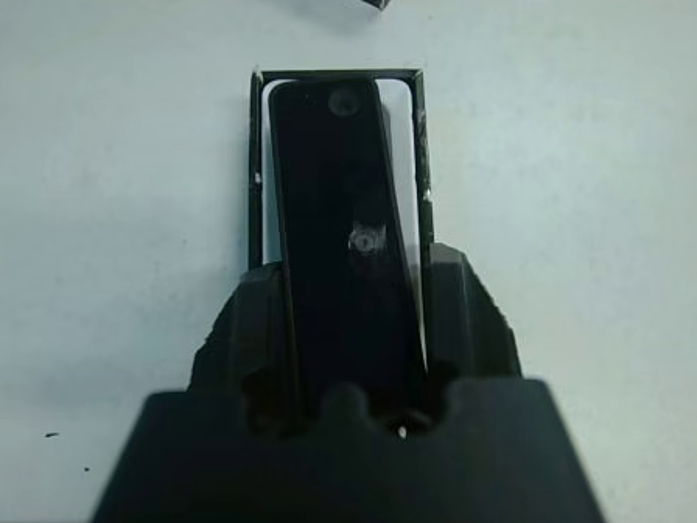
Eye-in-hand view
Report the depth value at the spot at pixel [526, 111]. Roughly is fine.
=> 6 inches
what depth is the spot at pixel [59, 111] at
Roughly is fine.
=> 6 inches
From where this photo was taken, how far away is the spot at pixel [352, 291]? Roughly is fine.
=> 4 inches
Let me know the depth of the spot at pixel [632, 2]. Roughly is fine.
=> 7 inches
How far is the spot at pixel [5, 299] from where the picture was taken? Roughly is fine.
=> 6 inches
Depth to the spot at pixel [629, 368], please. Roughly is fine.
=> 5 inches
What's the camera's distance to the spot at pixel [153, 106]? Roughly is fine.
=> 6 inches
